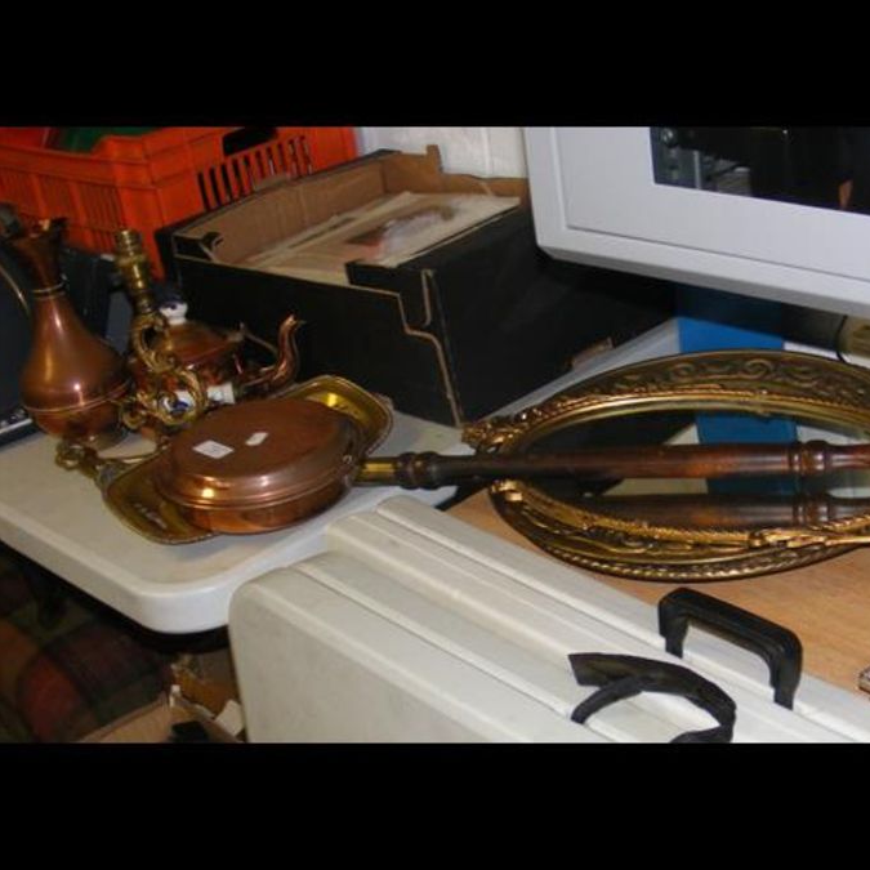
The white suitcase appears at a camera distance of 5.3ft.
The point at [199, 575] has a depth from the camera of 5.9ft.
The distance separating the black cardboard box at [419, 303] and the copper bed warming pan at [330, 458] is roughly 0.7ft.
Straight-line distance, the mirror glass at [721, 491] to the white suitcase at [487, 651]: 1.2ft.
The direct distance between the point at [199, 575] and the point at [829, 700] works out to 2.2ft.
